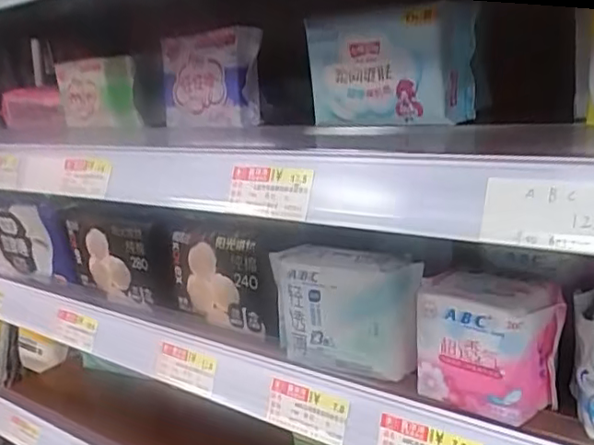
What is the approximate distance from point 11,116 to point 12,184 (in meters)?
0.170

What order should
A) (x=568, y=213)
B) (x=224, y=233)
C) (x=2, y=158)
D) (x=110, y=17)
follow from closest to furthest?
(x=568, y=213), (x=224, y=233), (x=2, y=158), (x=110, y=17)

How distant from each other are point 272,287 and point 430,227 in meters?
0.165

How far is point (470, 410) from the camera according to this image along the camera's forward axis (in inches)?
13.34

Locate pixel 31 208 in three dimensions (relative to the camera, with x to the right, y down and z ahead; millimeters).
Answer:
(-262, -14, 599)

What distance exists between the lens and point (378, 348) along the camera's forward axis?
1.243 feet

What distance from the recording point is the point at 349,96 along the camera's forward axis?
44.6cm

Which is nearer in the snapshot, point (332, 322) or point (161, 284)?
point (332, 322)

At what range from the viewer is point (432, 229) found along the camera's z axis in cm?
28.6

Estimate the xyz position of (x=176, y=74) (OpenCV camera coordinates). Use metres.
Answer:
(-0.117, -0.144, 0.583)

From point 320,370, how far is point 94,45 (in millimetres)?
627

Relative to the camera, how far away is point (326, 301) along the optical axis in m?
0.391

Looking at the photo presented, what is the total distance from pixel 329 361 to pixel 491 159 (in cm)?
18.9

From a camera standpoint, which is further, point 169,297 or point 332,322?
point 169,297

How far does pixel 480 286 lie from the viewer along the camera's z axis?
0.352 meters

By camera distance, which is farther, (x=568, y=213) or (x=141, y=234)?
(x=141, y=234)

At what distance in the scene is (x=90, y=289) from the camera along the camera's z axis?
0.578 metres

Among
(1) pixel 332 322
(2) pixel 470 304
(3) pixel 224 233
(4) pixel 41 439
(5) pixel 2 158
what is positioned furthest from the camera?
(4) pixel 41 439

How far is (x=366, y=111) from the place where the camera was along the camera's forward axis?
1.463ft

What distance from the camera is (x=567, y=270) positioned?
1.278 ft

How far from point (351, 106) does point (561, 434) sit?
260mm

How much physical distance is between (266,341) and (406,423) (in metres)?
0.126

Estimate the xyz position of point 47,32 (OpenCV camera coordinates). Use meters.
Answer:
(-0.376, -0.286, 0.913)
